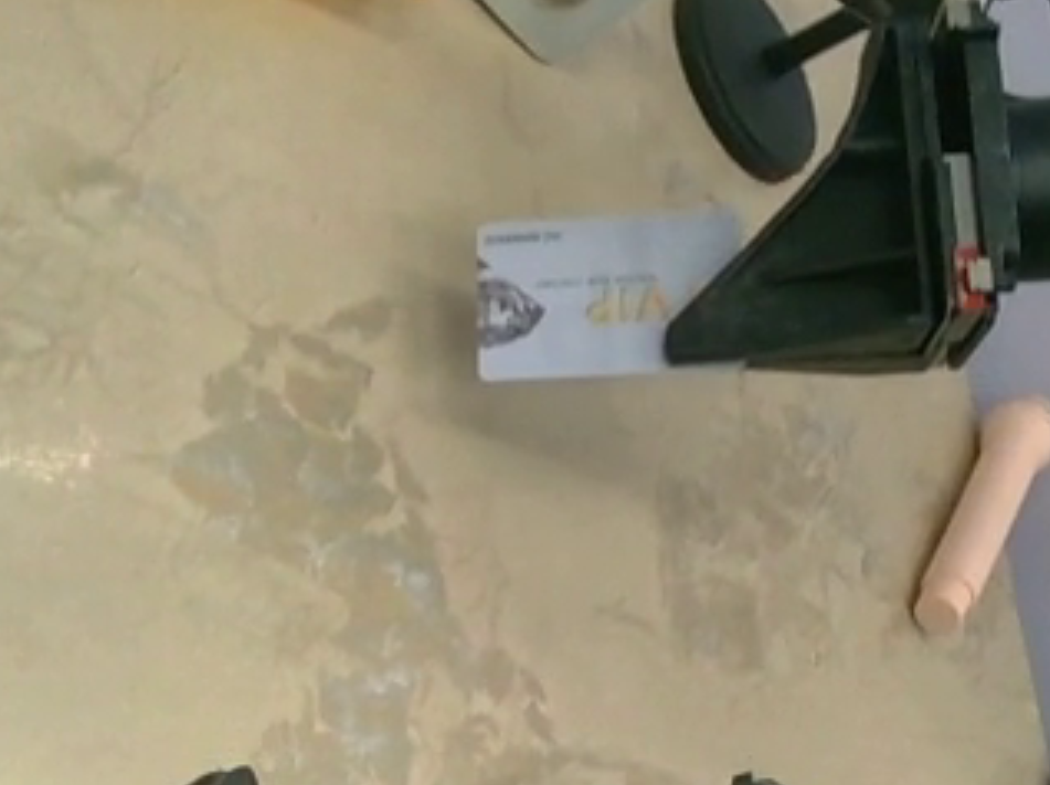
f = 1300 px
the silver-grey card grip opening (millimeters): 70
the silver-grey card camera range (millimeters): 413
